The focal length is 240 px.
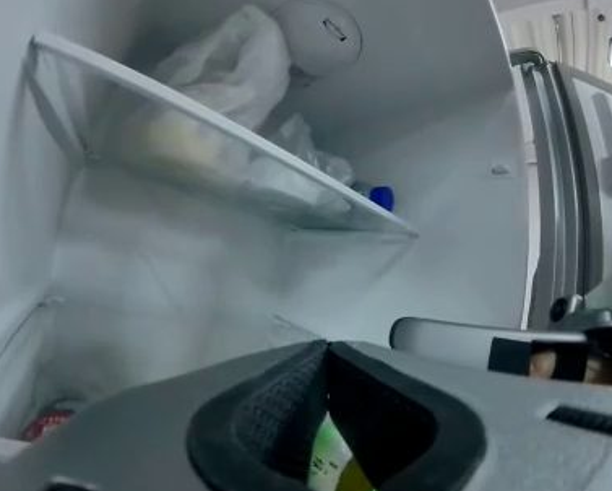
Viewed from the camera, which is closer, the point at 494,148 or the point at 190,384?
the point at 190,384

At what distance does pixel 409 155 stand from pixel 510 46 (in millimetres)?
220

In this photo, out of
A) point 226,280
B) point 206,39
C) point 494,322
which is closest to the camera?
point 206,39

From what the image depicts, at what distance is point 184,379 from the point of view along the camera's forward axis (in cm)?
7.4

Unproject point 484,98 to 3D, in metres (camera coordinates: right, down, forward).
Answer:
(0.246, -0.202, 0.253)

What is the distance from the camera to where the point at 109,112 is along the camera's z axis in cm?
22.1

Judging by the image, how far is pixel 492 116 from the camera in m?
0.25

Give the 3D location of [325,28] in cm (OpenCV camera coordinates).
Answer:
(1.7, -23.9, 21.2)

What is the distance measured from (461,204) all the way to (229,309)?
401 millimetres

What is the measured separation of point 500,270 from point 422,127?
0.24 m

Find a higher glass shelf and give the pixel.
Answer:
(216, 163)

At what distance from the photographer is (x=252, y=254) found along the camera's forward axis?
448 mm

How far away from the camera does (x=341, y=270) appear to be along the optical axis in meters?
0.40

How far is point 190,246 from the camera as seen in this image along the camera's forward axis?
1.235 feet

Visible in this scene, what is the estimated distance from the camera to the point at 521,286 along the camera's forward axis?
0.692ft

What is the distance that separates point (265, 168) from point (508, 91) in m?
0.34

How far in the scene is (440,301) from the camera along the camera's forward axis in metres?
0.28

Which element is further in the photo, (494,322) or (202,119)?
(494,322)
